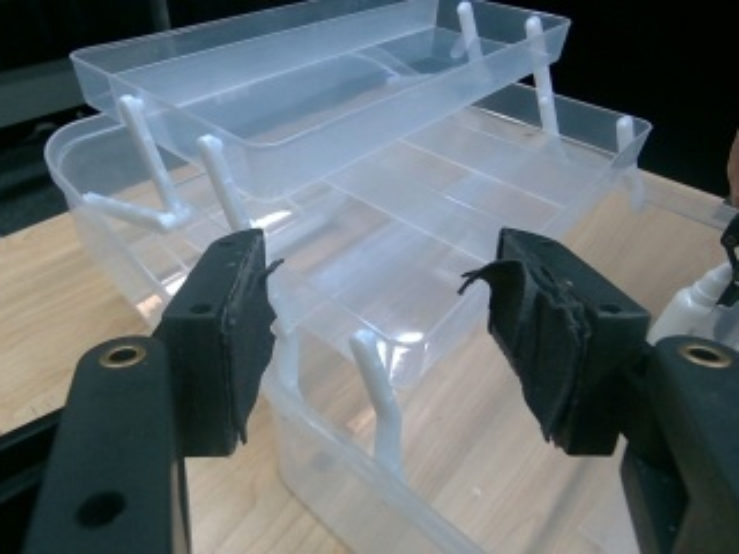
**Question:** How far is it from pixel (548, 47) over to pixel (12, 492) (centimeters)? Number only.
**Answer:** 36.3

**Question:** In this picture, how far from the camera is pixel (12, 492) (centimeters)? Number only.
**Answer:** 6.2

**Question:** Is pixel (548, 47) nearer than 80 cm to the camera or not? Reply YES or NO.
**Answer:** YES

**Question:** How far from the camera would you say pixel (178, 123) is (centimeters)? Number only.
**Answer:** 20.9

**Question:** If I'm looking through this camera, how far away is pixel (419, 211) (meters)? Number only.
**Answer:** 0.304

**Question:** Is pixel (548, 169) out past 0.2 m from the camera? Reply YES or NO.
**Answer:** YES

